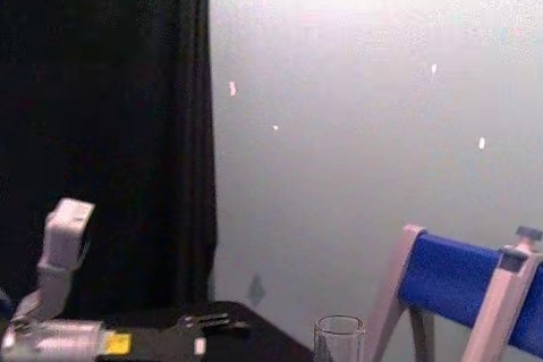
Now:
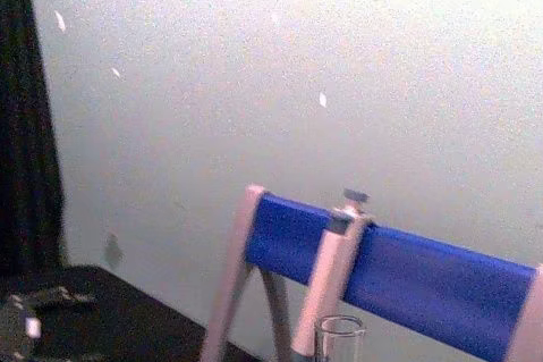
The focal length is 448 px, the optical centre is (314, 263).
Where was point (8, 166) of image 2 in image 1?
[177, 211]
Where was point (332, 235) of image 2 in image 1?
[503, 272]
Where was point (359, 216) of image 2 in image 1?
[533, 253]
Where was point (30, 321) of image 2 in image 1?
[198, 341]
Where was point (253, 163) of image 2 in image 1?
[402, 207]
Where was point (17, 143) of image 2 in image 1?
[186, 191]
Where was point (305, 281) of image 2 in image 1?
[467, 322]
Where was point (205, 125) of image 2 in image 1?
[356, 172]
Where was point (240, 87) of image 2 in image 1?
[394, 135]
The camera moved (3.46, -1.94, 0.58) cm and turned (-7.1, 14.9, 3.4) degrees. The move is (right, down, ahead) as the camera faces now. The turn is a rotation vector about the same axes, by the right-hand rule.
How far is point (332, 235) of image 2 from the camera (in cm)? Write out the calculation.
Match in image 1: (503, 272)
Lens distortion: small
Without the rotation = (503, 272) rotated by (7.1, -14.9, -3.4) degrees = (376, 210)
Disparity in x = 376 - 332 = 44 px
Pixels from centre = 376 - 314 = 62 px
Depth = (focal length * move right - pixels from centre * move ahead) / disparity = (448 * 3.46 - 62 * 0.58) / 44 = (1550.08 - 35.96) / 44 = 1514.12 / 44 = 34.4 cm
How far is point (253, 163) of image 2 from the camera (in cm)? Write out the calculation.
Match in image 1: (402, 207)
Lens distortion: small
Without the rotation = (402, 207) rotated by (7.1, -14.9, -3.4) degrees = (280, 149)
Disparity in x = 280 - 253 = 27 px
Pixels from centre = 280 - 314 = -34 px
Depth = (focal length * move right - pixels from centre * move ahead) / disparity = (448 * 3.46 - (-34) * 0.58) / 27 = (1550.08 - (-19.72)) / 27 = 1569.8 / 27 = 58.1 cm
